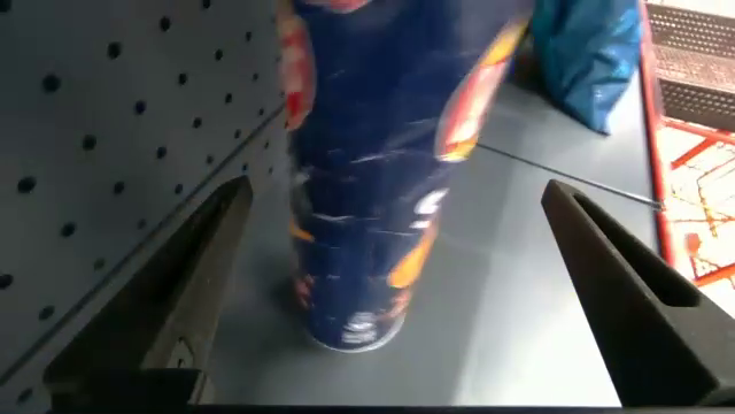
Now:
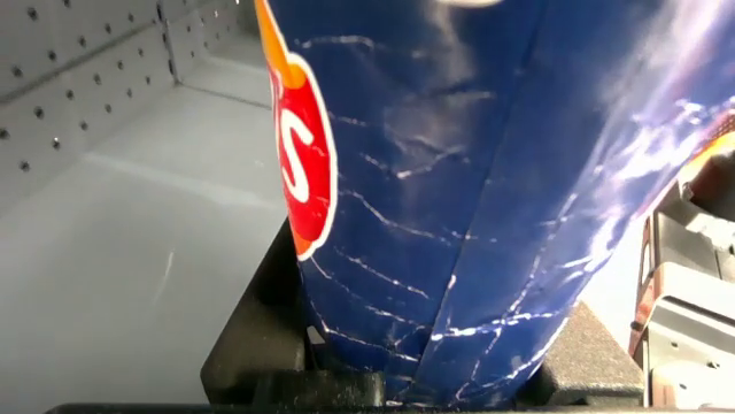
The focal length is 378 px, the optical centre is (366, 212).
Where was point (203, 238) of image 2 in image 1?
[421, 290]
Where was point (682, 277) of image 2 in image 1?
out of view
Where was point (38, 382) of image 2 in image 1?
out of view
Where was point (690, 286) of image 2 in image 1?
out of view
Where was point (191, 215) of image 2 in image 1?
hidden
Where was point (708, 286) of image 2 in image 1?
out of view
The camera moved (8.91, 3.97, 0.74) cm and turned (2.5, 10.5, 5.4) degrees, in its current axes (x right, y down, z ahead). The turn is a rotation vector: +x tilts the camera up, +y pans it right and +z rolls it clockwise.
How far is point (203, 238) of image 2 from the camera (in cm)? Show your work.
Match in image 1: (421, 290)
Lens distortion: small
With the camera's turn undone = (421, 290) rotated by (-2.5, -10.5, -5.4) degrees = (359, 304)
Shift in x = 359 - 203 = 156 px
Pixels from centre = 359 - 366 = -7 px
Depth = (focal length * move right - pixels from centre * move ahead) / shift = (378 * 8.91 - (-7) * 0.74) / 156 = (3367.98 - (-5.18)) / 156 = 3373.16 / 156 = 21.6 cm
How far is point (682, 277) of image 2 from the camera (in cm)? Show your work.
Match in image 1: out of view, so can't triangulate
Estimated depth: about 37.3 cm
